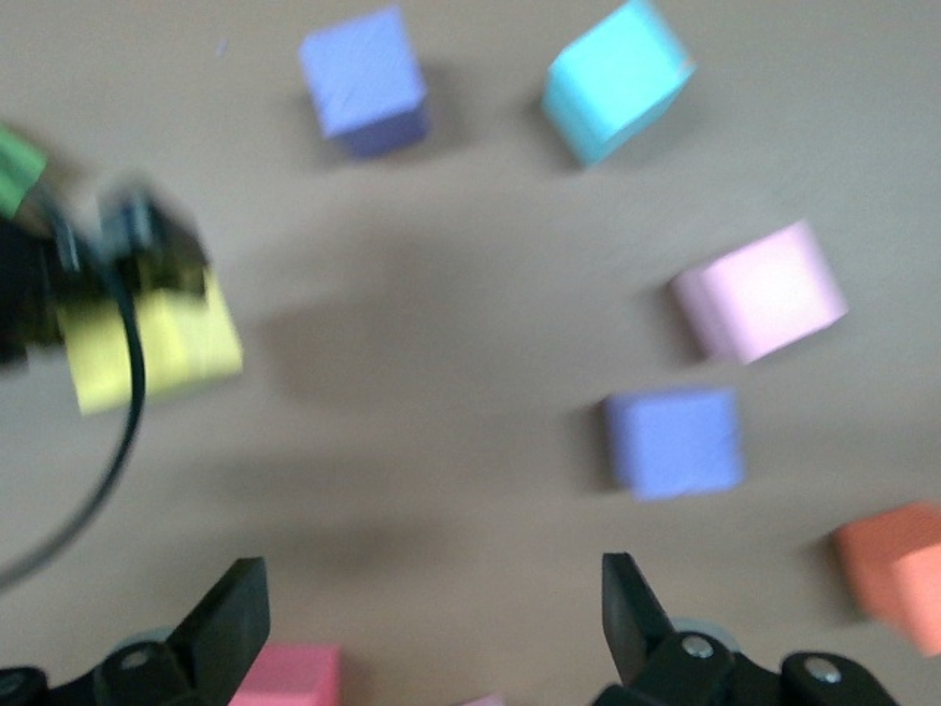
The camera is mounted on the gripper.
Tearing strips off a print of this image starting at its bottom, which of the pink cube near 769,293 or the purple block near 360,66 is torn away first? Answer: the pink cube
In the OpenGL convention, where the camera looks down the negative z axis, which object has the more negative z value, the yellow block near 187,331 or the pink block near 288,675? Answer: the pink block
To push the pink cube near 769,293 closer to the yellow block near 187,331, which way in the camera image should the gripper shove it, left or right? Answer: left
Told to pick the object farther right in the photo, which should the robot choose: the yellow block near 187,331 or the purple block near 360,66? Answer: the purple block
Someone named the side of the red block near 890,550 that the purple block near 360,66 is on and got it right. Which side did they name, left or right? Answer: left
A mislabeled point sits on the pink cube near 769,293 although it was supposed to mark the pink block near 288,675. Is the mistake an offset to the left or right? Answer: right
